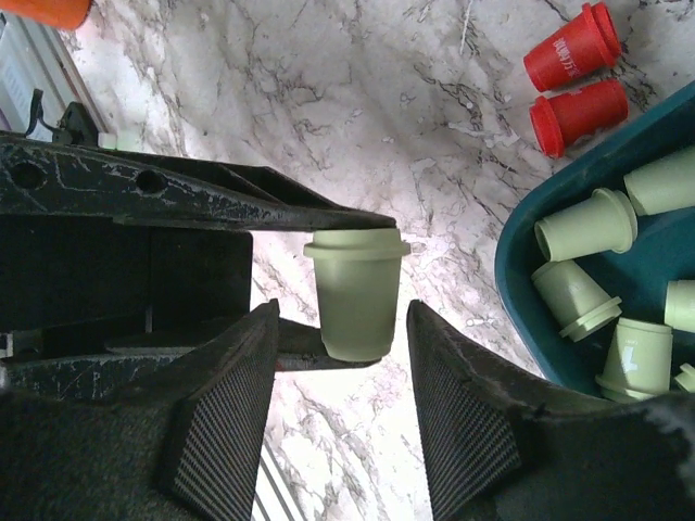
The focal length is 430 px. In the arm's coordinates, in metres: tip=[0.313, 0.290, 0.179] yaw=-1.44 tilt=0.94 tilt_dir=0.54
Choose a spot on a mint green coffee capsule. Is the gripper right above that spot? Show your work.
Mint green coffee capsule: pixel (356, 291)
Going straight down, the gripper lands at: (333, 314)
Error right in the picture ≈ 0.013 m
Error up in the picture ≈ 0.009 m
Picture right, in the arm's axes = (cos(yaw), sin(yaw)) = (cos(-1.44), sin(-1.44)) = (0.130, -0.991)
Picture up, in the arm's axes = (-sin(yaw), cos(yaw)) = (0.991, 0.130)
Move = error right · picture right + error up · picture up = 0.013 · (0.130, -0.991) + 0.009 · (0.991, 0.130) = (0.011, -0.012) m
Goal = tip + move = (0.313, 0.290) + (0.011, -0.012) = (0.324, 0.278) m
Length of the move = √(0.011² + (-0.012)²) = 0.016 m
Lined up (within 0.02 m)? 0.016 < 0.02, so yes
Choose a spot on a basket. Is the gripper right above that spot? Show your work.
Basket: pixel (513, 271)
Going straight down, the gripper lands at: (333, 314)
Error right in the picture ≈ 0.044 m
Error up in the picture ≈ 0.009 m
Picture right, in the arm's axes = (cos(yaw), sin(yaw)) = (cos(-1.44), sin(-1.44)) = (0.130, -0.991)
Picture up, in the arm's axes = (-sin(yaw), cos(yaw)) = (0.991, 0.130)
Move = error right · picture right + error up · picture up = 0.044 · (0.130, -0.991) + 0.009 · (0.991, 0.130) = (0.015, -0.042) m
Goal = tip + move = (0.313, 0.290) + (0.015, -0.042) = (0.328, 0.248) m
Length of the move = √(0.015² + (-0.042)²) = 0.045 m
Lined up (within 0.02 m)? 0.045 ≥ 0.02, so no
